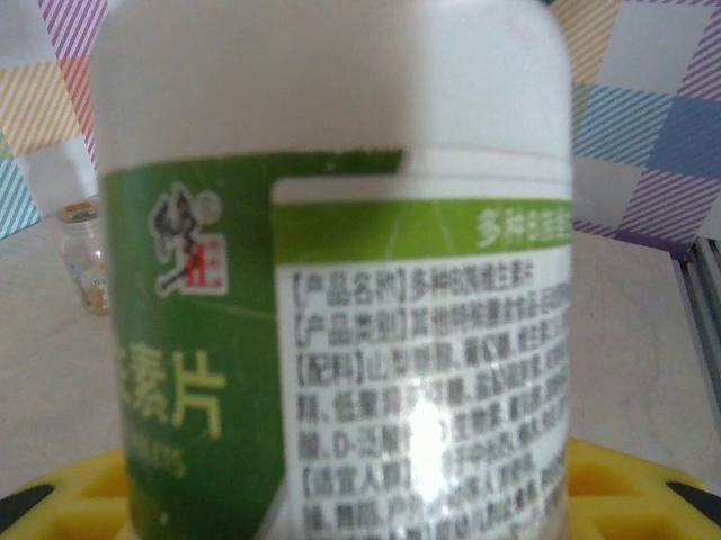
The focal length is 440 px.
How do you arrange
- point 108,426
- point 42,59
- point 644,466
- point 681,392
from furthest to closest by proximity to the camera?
point 42,59
point 681,392
point 108,426
point 644,466

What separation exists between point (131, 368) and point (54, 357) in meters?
0.382

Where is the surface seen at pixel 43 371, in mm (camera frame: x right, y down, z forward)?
(-245, 79, 345)

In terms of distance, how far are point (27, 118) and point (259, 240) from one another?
1.962 feet

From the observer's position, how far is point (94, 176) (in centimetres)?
58.3

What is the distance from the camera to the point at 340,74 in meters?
0.042

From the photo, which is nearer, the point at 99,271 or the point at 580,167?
the point at 99,271

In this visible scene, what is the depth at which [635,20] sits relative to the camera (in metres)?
0.486

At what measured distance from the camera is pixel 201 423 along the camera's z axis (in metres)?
0.046

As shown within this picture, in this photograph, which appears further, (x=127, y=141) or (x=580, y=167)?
(x=580, y=167)

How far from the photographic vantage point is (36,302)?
0.411 meters

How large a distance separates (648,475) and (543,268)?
0.124 ft

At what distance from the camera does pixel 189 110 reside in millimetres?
43

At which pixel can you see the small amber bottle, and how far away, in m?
(85, 253), 0.364 m

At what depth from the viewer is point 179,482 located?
48 millimetres

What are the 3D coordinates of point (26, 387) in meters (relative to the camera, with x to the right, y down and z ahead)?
(-0.249, 0.088, 0.332)

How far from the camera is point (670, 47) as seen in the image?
485 millimetres
